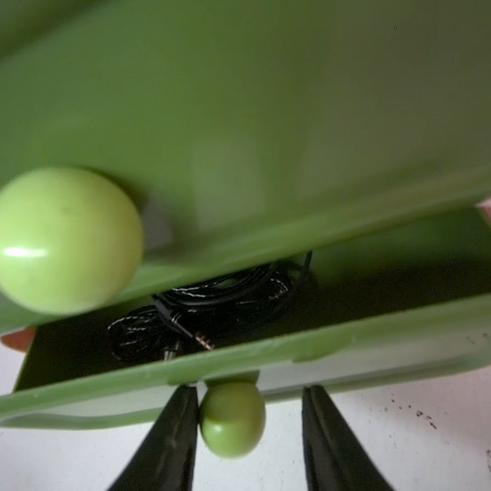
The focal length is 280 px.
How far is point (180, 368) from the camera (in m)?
0.075
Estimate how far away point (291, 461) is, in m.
0.182
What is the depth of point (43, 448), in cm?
24.7
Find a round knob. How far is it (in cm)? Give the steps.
Position in the image: (61, 229)
Edges: (59, 313), (62, 168)
Apparent span = √((62 - 59)² + (313 - 168)²) = 145 px
Physical span ≈ 2.3 cm
Distance from the camera = focal length · physical span / apparent span = 280 · 2.3 / 145 = 4.4 cm
